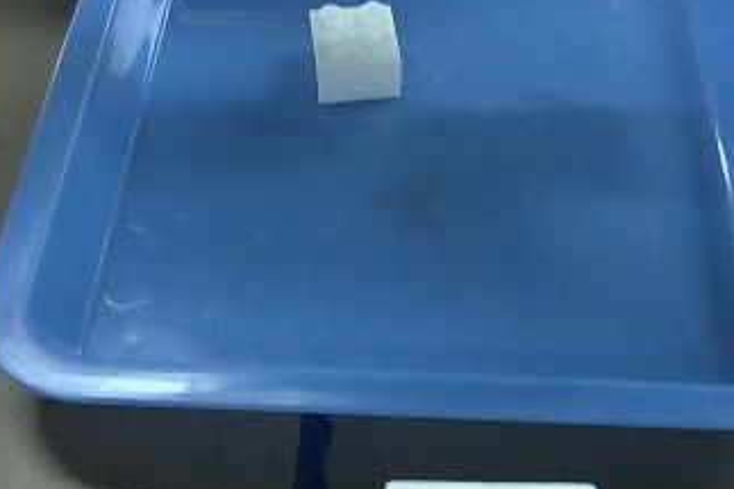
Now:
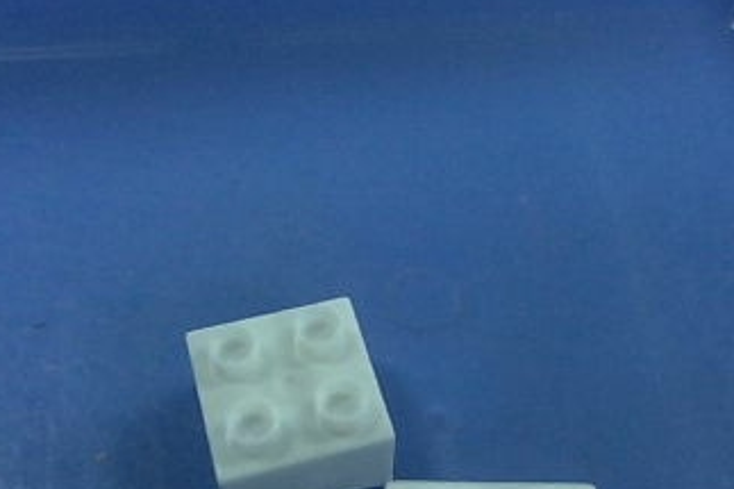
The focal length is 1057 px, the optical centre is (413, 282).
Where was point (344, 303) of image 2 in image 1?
[385, 5]
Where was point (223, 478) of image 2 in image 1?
[317, 62]
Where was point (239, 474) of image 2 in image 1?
[325, 61]
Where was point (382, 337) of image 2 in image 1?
[407, 40]
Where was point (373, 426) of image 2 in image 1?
[390, 52]
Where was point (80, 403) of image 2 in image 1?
[253, 50]
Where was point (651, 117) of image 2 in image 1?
out of view
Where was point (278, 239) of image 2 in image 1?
out of view
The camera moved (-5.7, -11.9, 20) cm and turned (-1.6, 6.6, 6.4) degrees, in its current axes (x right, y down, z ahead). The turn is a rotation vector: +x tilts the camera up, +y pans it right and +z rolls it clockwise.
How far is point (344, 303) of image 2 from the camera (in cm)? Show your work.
Same point in image 1: (385, 5)
Lens distortion: small
Corrected for the turn = (385, 5) rotated by (1.6, -6.6, -6.4) degrees = (229, -18)
Disparity in y = -18 - 303 = -321 px
Pixels from centre = -18 - 282 = -300 px
Depth = (focal length * move down - pixels from centre * move ahead) / disparity = (1057 * (-11.9) - (-300) * 20) / (-321) = (-12578.3 - (-6000)) / (-321) = -6578.3 / (-321) = 20.5 cm
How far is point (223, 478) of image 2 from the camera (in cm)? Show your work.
Same point in image 1: (317, 62)
Lens distortion: small
Corrected for the turn = (317, 62) rotated by (1.6, -6.6, -6.4) degrees = (165, 46)
Disparity in y = 46 - 478 = -432 px
Pixels from centre = 46 - 282 = -236 px
Depth = (focal length * move down - pixels from centre * move ahead) / disparity = (1057 * (-11.9) - (-236) * 20) / (-432) = (-12578.3 - (-4720)) / (-432) = -7858.3 / (-432) = 18.2 cm
